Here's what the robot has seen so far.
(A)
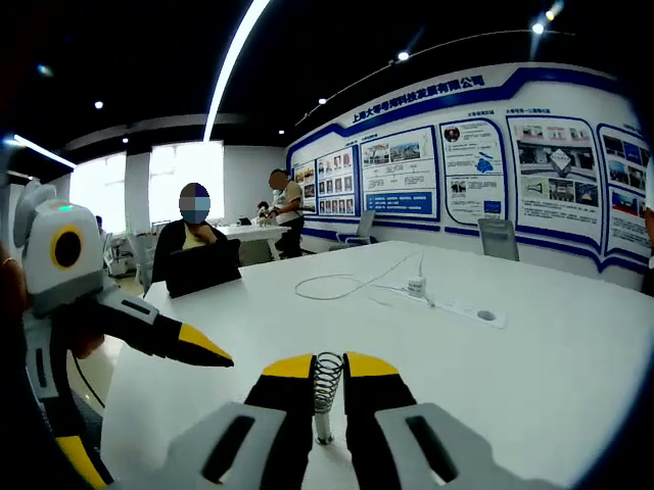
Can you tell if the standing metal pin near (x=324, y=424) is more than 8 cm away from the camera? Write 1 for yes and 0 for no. 1
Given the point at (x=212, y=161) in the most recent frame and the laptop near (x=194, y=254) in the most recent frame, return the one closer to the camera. the laptop near (x=194, y=254) in the most recent frame
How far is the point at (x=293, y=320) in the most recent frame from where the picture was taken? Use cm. 36.8 cm
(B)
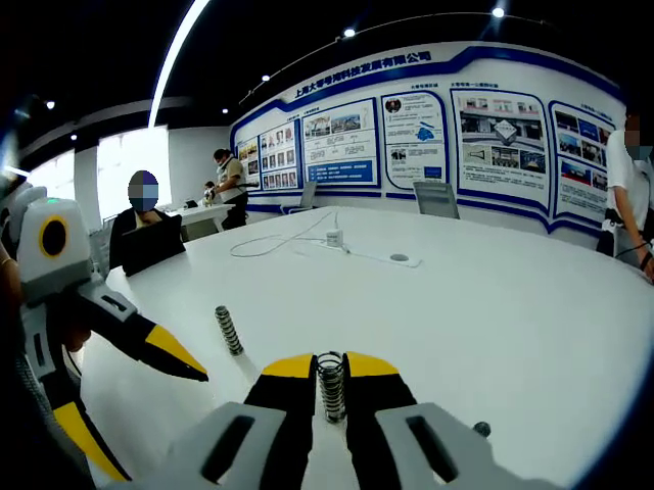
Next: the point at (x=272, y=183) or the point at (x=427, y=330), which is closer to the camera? the point at (x=427, y=330)
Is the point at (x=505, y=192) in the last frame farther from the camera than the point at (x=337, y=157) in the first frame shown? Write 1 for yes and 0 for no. 0
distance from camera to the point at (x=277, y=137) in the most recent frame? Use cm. 306.3 cm
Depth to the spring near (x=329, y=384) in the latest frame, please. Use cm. 11.1 cm
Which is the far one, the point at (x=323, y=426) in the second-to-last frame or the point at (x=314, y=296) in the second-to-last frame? the point at (x=314, y=296) in the second-to-last frame
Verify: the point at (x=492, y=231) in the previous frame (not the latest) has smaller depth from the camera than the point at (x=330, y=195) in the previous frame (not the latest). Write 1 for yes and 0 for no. 1
